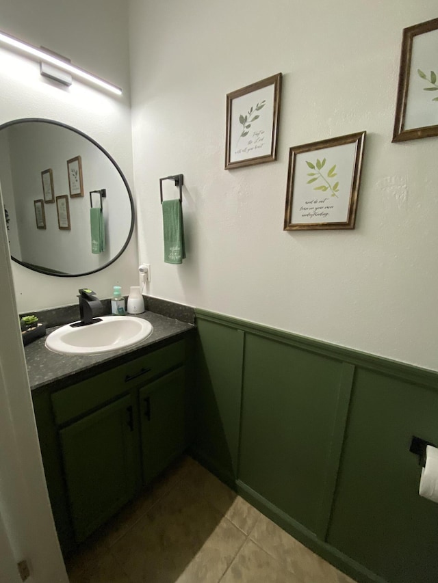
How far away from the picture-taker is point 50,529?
2.57 feet

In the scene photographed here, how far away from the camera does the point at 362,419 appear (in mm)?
900

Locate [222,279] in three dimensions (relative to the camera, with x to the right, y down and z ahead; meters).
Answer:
(0.02, -0.06, 1.20)

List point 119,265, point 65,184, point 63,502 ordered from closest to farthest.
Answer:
point 63,502 < point 65,184 < point 119,265

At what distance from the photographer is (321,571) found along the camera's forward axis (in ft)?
3.35

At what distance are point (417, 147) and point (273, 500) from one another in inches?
63.0

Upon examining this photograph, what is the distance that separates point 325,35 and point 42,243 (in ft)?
4.88

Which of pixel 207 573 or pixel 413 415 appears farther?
pixel 207 573

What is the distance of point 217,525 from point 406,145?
1764 mm

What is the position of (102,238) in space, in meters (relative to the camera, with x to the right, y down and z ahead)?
(-0.71, -0.33, 1.45)

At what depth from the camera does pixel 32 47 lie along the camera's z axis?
3.40 ft

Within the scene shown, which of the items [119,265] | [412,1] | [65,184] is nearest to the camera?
[412,1]

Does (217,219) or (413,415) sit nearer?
(413,415)

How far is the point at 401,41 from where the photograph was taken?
69cm

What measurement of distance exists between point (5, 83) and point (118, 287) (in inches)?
40.8

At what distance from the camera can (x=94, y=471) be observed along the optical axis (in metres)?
1.00

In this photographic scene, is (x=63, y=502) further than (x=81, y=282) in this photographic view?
No

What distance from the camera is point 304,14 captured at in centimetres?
83

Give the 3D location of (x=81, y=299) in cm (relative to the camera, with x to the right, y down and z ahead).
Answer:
(-77, 5, 132)

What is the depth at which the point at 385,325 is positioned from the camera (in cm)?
82

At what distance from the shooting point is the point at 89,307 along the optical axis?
50.2 inches

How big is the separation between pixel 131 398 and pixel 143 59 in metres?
1.82

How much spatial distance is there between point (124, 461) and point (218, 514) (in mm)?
579
